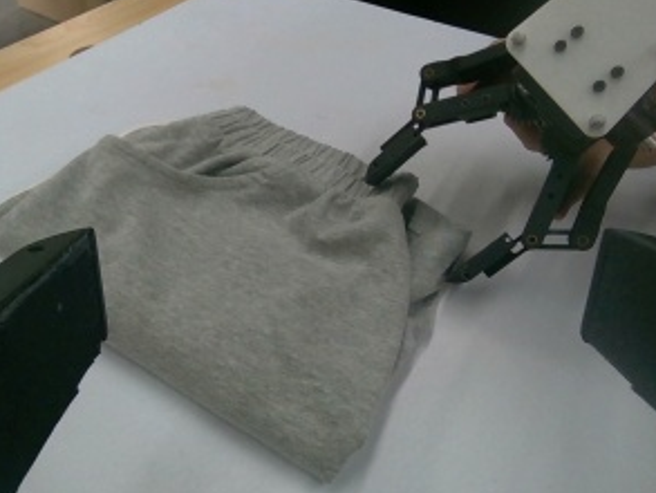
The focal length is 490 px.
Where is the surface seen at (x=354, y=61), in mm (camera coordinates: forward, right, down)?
(462, 25, -176)

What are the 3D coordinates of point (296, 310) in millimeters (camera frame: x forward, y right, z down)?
(236, -16, 31)

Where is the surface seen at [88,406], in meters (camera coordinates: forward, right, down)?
(0.218, -0.111, 0.075)

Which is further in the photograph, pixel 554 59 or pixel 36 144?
pixel 36 144

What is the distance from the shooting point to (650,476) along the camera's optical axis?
9.02 inches

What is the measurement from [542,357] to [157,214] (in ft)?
0.727

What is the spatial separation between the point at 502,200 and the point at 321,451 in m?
0.223

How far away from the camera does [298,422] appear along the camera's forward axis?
0.207m

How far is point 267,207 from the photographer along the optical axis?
0.917ft

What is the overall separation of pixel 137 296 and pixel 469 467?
0.560ft

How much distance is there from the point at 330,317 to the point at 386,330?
0.027 meters

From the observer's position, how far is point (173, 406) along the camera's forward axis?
0.224 m

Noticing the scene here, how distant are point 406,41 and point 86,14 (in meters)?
0.358

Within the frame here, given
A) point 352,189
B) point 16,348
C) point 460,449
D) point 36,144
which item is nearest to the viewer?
point 16,348

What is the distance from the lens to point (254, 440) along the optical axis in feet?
0.716

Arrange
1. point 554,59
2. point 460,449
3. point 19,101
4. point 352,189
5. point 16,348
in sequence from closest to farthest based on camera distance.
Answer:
point 16,348 → point 554,59 → point 460,449 → point 352,189 → point 19,101

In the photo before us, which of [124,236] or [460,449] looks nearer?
[460,449]

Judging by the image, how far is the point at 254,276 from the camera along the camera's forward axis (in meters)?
0.247

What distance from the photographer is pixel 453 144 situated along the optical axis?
1.268ft

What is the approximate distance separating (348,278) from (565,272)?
0.478 feet

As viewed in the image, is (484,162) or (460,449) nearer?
(460,449)

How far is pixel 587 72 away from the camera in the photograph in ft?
0.665

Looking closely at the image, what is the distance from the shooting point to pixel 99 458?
0.671ft
